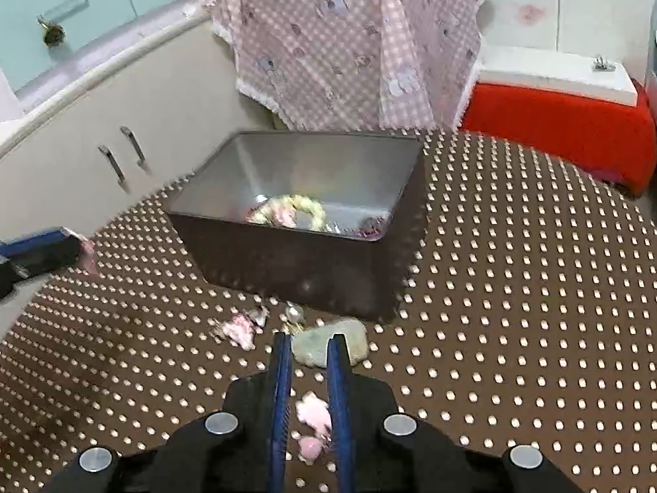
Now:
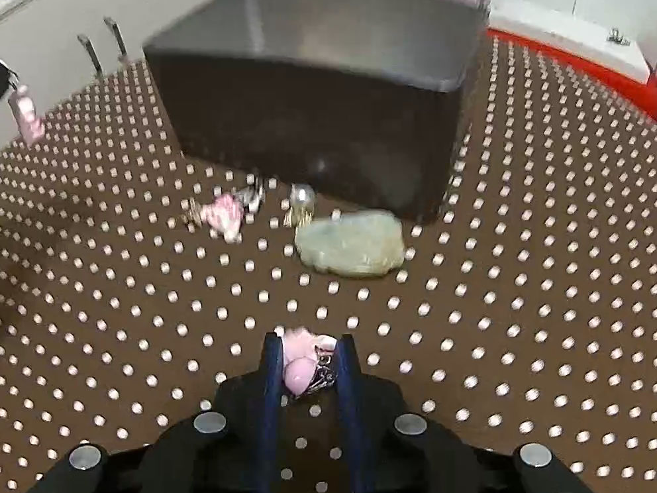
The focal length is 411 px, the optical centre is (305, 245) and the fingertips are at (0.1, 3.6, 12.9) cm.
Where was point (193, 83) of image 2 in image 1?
[205, 234]
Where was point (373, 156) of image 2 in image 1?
[339, 280]
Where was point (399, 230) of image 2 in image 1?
[363, 331]
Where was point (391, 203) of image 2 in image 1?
[359, 311]
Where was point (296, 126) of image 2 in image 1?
[283, 264]
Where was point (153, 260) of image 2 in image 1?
[192, 366]
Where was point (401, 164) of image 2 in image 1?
[358, 285]
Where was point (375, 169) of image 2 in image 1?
[342, 289]
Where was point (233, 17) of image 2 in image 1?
[231, 164]
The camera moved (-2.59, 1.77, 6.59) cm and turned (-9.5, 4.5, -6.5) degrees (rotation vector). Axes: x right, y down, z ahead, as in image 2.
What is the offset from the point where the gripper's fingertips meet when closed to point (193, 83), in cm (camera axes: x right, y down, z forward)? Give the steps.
In image 1: (205, 234)
Lens distortion: too large to triangulate
Estimated depth: about 16.5 cm
Right of the camera: about -4.9 cm
Down from the camera: about -7.1 cm
Offset = (right, down, depth) - fingertips = (-4.9, -7.1, 16.5) - (0.1, 3.6, 12.9) = (-5.0, -10.7, 3.6) cm
Between the fingers? no
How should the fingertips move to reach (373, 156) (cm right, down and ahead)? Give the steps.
In image 1: (339, 280)
Lens distortion: small
With the camera's turn undone = (339, 280) rotated by (9.5, -4.5, 6.5) degrees = (306, 214)
Shift in x = 306 - 373 = -67 px
Pixels from centre = 306 - 305 = 1 px
Depth = (focal length * move right - pixels from centre * move ahead) / shift = (411 * (-2.59) - 1 * 6.59) / (-67) = (-1064.49 - 6.59) / (-67) = -1071.08 / (-67) = 16.0 cm
Right of the camera = (x - centre x) * depth / focal length = (373 - 305) * 16.0 / 411 = 2.6 cm
Down from the camera = (y - centre y) * depth / focal length = (156 - 245) * 16.0 / 411 = -3.5 cm
Offset = (right, down, depth) - fingertips = (2.6, -3.5, 16.0) - (0.1, 3.6, 12.9) = (2.5, -7.1, 3.1) cm
Between the fingers? no
